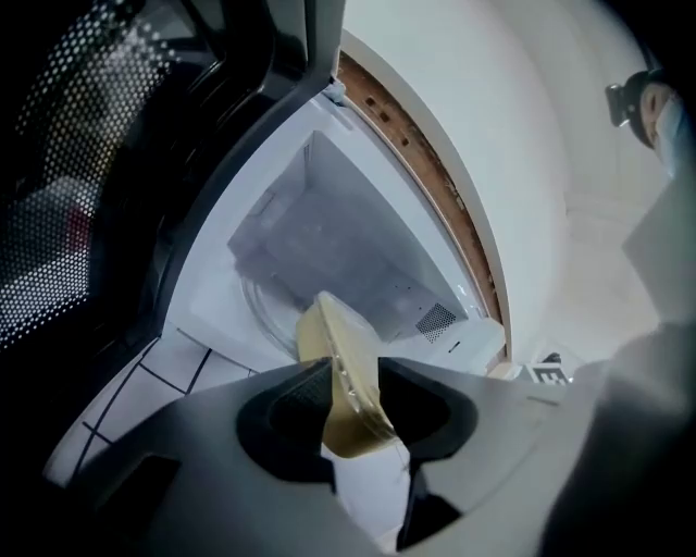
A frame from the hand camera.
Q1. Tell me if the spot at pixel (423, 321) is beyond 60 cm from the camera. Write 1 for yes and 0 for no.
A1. 0

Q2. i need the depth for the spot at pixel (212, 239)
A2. The spot at pixel (212, 239) sits about 9.4 cm away.

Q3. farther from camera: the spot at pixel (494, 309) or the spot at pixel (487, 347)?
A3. The spot at pixel (494, 309) lies farther out.

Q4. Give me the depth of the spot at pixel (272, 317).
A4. 18.6 cm, roughly.

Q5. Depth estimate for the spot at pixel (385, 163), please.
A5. Close to 10.5 cm.

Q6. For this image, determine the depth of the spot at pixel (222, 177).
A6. I'd estimate 6.8 cm.

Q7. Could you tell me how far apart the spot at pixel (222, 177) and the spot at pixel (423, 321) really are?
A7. approx 30.4 cm

